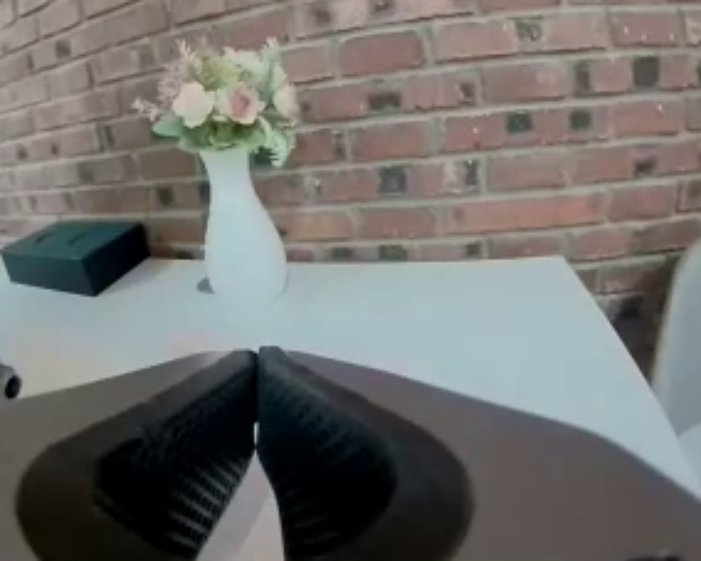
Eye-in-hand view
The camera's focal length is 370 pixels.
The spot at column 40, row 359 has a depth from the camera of 15.2 in.
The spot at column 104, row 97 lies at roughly 19.5 in from the camera.
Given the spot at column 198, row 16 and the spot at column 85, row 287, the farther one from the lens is the spot at column 85, row 287.
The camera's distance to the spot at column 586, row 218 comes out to 21.1 in.
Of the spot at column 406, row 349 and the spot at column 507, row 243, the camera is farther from the spot at column 507, row 243.
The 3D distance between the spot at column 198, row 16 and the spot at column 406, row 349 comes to 20.7 in.
